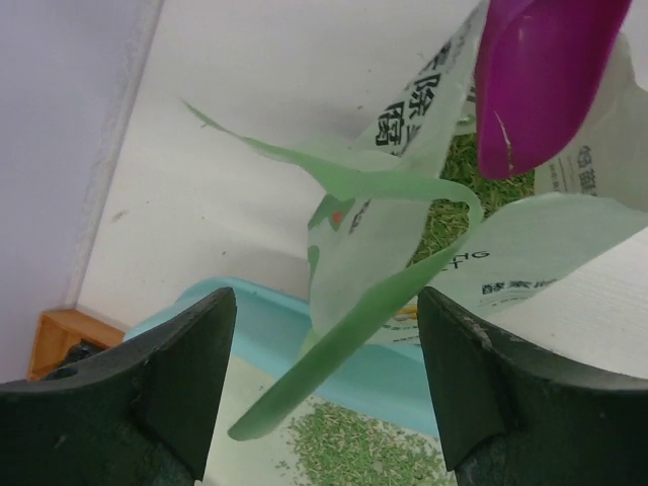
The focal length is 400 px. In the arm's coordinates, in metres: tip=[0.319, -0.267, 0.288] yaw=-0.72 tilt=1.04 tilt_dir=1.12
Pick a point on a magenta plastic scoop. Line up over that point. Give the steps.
Magenta plastic scoop: pixel (545, 50)
Spot straight below the gripper: (439, 285)
Error right in the image ≈ 0.084 m
Error up in the image ≈ 0.109 m
Image right, in the arm's axes = (cos(yaw), sin(yaw)) = (cos(-0.72), sin(-0.72)) = (0.752, -0.659)
Image up, in the arm's axes = (-sin(yaw), cos(yaw)) = (0.659, 0.752)
Move = error right × image right + error up × image up = 0.084 × (0.752, -0.659) + 0.109 × (0.659, 0.752) = (0.135, 0.027) m
New position = tip + move = (0.319, -0.267) + (0.135, 0.027) = (0.454, -0.240) m
Length of the move = √(0.135² + 0.027²) = 0.138 m
Already lined up (within 0.02 m)? 0.138 ≥ 0.02, so no
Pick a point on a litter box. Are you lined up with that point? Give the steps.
Litter box: pixel (381, 384)
Spot straight below the gripper: (439, 285)
Error right in the image ≈ -0.020 m
Error up in the image ≈ -0.065 m
Image right, in the arm's axes = (cos(yaw), sin(yaw)) = (cos(-0.72), sin(-0.72)) = (0.752, -0.659)
Image up, in the arm's axes = (-sin(yaw), cos(yaw)) = (0.659, 0.752)
Move = error right × image right + error up × image up = -0.020 × (0.752, -0.659) + (-0.065) × (0.659, 0.752) = (-0.058, -0.036) m
New position = tip + move = (0.319, -0.267) + (-0.058, -0.036) = (0.261, -0.303) m
Length of the move = √((-0.058)² + (-0.036)²) = 0.068 m
Lined up (within 0.02 m)? 0.068 ≥ 0.02, so no
